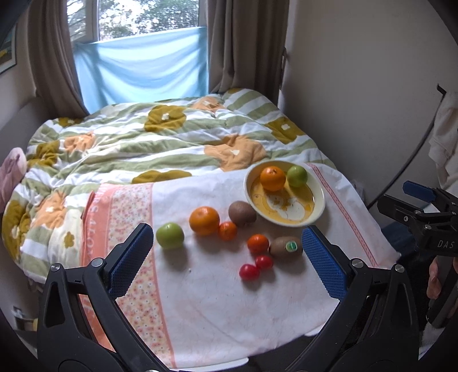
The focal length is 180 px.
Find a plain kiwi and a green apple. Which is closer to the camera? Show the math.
Plain kiwi: at (242, 213), depth ~ 33.3 cm
Green apple: at (297, 176), depth ~ 39.8 cm
Depths: 33.3 < 39.8
Answer: plain kiwi
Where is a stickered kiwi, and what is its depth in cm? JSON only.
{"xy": [285, 247], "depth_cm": 28.4}
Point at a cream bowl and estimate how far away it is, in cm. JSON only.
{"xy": [319, 200], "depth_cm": 37.7}
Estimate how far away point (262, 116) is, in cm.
106.2
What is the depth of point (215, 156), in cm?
76.6
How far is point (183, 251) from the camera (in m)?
0.30
